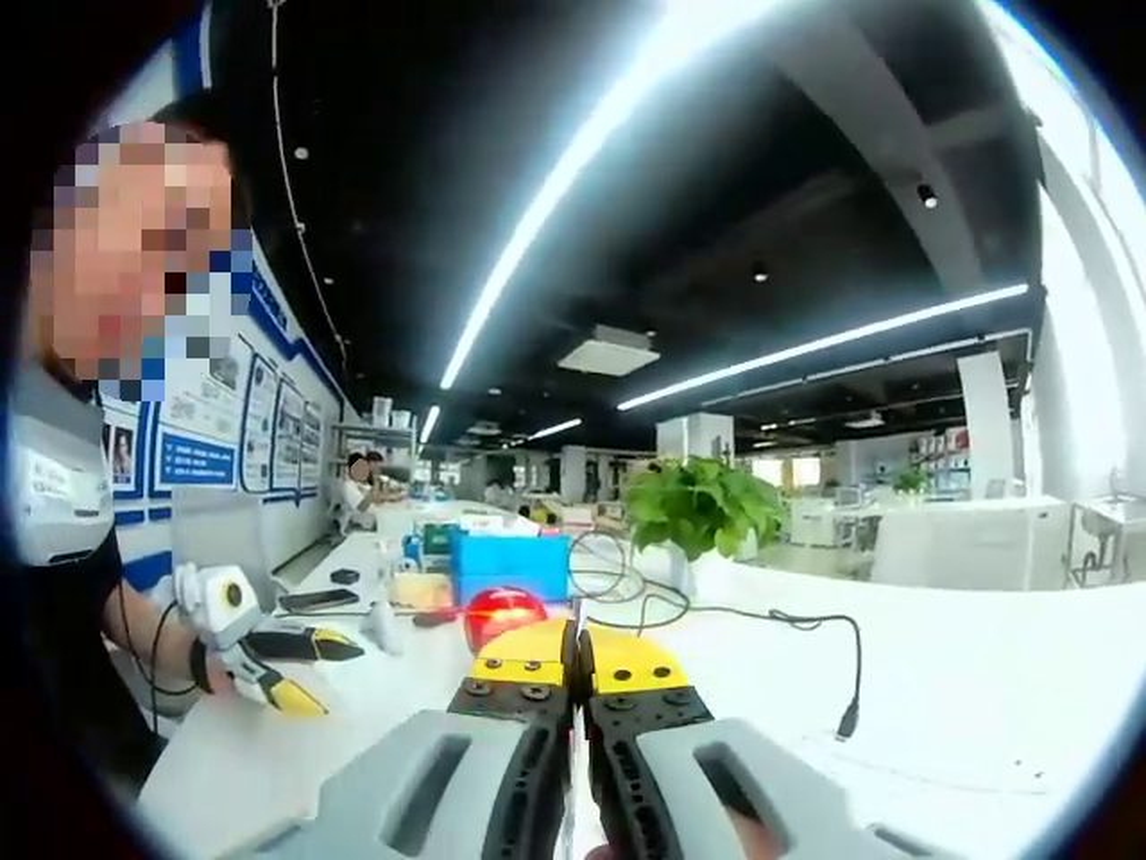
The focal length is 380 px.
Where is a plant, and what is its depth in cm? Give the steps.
Position in the image: (702, 506)
Edges: (700, 456), (709, 549)
Size in the image = √((709 − 700)² + (549 − 456)²) = 93 px
Physical size ≈ 19.2 cm
Depth = focal length × physical size / size in the image = 380 × 19.2 / 93 = 78.5 cm
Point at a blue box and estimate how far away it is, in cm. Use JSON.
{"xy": [523, 563], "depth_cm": 69.1}
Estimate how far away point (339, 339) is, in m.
4.033
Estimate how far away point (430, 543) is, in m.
0.792
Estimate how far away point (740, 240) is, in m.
2.392
